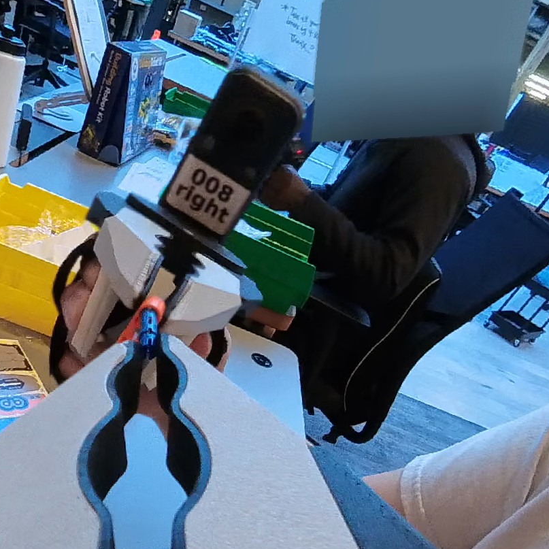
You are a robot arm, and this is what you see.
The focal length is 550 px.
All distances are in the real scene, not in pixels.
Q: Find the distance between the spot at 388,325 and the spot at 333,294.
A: A string stretched from the spot at 388,325 to the spot at 333,294 would measure 20.3 centimeters.
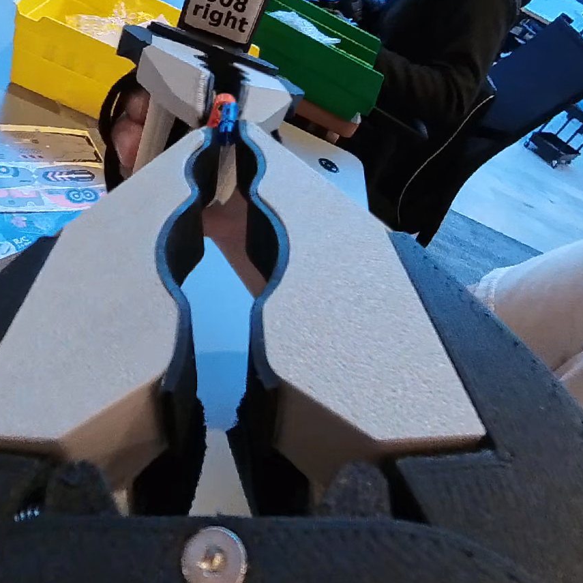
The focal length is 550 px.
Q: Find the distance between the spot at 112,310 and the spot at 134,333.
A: A string stretched from the spot at 112,310 to the spot at 134,333 would measure 0.6 centimeters.
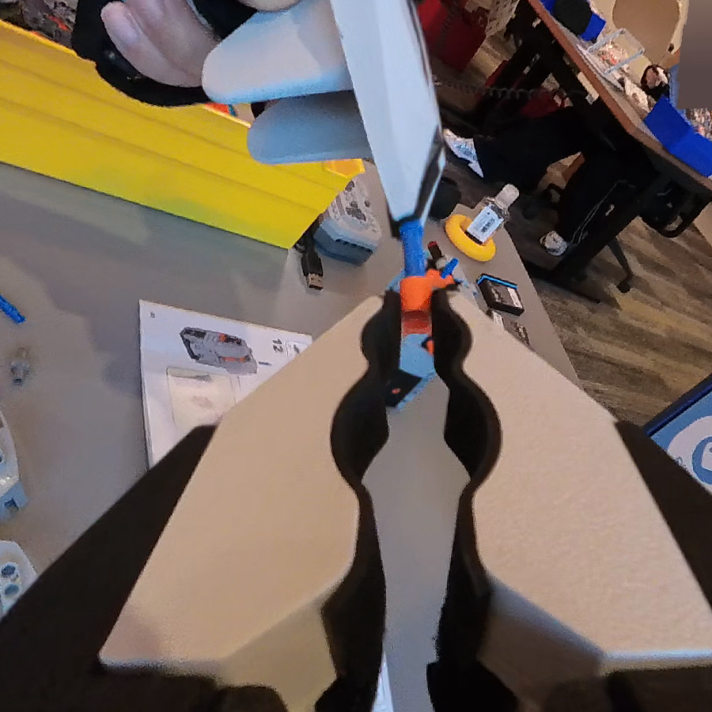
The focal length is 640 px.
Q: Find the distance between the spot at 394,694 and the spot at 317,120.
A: A string stretched from the spot at 394,694 to the spot at 317,120 would measure 29.8 centimeters.
